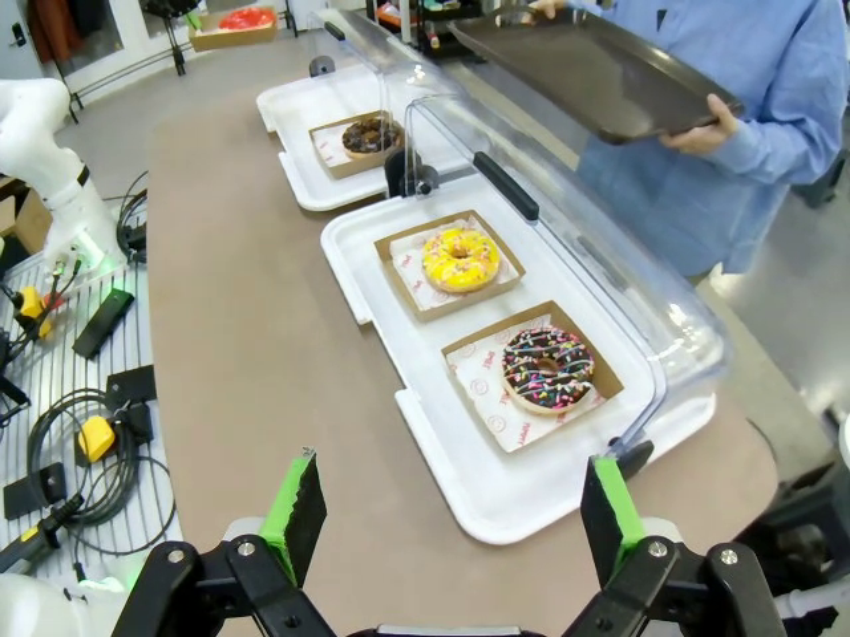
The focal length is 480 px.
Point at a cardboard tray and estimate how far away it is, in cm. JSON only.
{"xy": [461, 301], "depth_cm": 53.5}
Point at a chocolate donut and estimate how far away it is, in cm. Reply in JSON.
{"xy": [547, 364], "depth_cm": 45.9}
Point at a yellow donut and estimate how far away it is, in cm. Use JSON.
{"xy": [461, 258], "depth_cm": 56.2}
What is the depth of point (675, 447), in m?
0.445
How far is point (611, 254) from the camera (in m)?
0.338
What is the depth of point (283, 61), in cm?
283.4
